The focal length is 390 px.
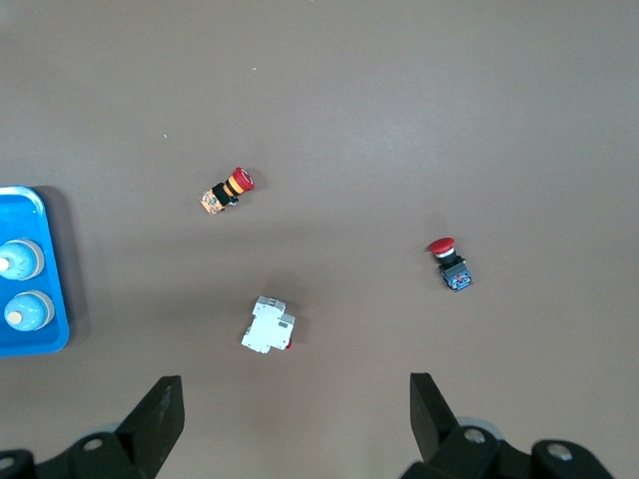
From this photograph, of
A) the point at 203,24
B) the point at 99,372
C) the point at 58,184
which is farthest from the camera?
the point at 99,372

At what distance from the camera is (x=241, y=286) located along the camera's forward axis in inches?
24.34

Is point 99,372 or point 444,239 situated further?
point 99,372

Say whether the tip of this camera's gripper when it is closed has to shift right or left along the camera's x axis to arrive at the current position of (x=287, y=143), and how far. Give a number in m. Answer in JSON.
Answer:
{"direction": "left", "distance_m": 0.041}

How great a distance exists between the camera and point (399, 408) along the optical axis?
65.0cm

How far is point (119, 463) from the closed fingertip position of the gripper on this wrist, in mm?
80

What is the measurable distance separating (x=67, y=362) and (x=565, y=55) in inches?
36.20

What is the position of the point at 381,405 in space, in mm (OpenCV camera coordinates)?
(101, 278, 649)

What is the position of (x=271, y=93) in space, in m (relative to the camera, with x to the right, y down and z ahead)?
(-0.075, -0.219, 0.570)

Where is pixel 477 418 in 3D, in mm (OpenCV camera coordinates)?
(265, 301, 650)

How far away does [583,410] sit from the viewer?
64.4 cm

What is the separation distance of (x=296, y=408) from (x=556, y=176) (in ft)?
1.83

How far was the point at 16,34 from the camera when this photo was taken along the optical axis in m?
0.56

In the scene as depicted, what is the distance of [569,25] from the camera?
0.55m

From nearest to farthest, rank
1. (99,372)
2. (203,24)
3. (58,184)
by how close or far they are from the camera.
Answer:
(203,24) → (58,184) → (99,372)

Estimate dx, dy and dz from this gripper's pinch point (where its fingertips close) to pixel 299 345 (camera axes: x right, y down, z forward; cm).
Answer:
(-2.7, 11.2, 47.0)

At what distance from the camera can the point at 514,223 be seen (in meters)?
0.60

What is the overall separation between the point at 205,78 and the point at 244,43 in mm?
76

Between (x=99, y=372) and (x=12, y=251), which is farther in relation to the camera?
(x=99, y=372)

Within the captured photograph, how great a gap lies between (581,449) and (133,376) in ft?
2.27

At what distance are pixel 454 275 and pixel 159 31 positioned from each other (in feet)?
1.86

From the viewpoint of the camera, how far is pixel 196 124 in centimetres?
57.8

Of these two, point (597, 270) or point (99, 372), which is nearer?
point (597, 270)

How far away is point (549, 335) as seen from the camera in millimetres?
625

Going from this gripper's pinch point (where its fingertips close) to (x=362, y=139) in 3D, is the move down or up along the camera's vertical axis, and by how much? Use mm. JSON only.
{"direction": "up", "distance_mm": 213}

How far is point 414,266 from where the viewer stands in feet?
2.00

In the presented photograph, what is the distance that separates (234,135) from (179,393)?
0.49 metres
